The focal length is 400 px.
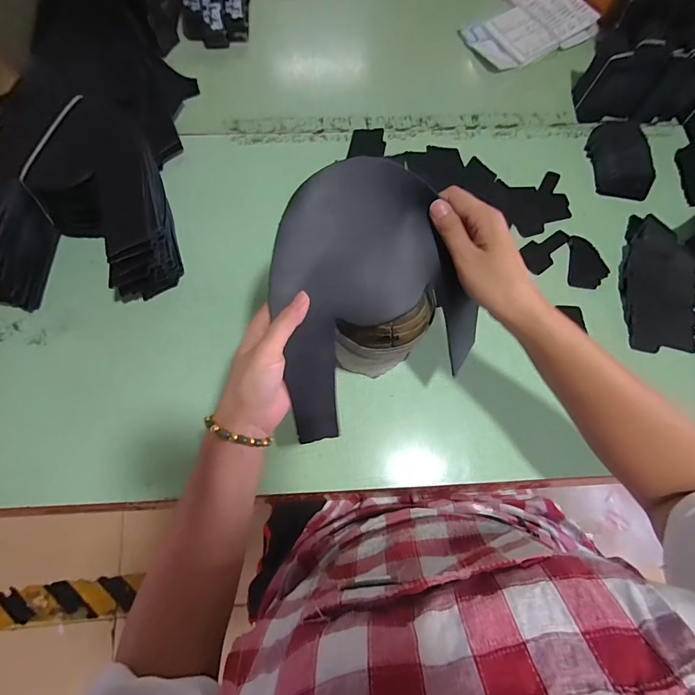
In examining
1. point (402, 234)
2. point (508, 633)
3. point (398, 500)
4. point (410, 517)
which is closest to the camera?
point (508, 633)

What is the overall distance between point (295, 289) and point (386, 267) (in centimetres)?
8.5

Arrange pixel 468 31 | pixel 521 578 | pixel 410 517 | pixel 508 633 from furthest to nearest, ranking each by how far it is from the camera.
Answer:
pixel 468 31 → pixel 410 517 → pixel 521 578 → pixel 508 633

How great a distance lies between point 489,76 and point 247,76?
395 mm

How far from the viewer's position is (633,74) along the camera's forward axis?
0.608 m

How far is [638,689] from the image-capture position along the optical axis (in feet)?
0.546

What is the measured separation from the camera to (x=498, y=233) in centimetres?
32.6

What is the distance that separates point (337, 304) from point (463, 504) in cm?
28.0

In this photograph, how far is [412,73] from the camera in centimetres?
65.5

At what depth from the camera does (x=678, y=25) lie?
2.018ft

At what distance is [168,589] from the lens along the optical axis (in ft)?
0.997

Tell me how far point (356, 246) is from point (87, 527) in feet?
4.137

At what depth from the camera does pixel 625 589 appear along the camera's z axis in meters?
0.208

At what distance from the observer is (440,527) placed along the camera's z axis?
0.363 meters

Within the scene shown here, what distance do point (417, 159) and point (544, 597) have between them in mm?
574

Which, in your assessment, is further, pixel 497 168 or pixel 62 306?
pixel 497 168

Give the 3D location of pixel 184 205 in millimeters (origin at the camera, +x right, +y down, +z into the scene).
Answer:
(-234, -204, 572)

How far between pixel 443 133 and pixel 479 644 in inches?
25.40

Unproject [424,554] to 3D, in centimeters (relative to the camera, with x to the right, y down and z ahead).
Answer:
(6.3, 16.9, 32.5)

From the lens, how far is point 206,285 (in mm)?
542

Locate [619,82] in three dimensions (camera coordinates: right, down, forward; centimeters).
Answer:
(41.5, -40.4, 60.8)

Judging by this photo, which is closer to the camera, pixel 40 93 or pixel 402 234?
pixel 402 234

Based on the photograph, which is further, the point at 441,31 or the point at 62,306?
the point at 441,31
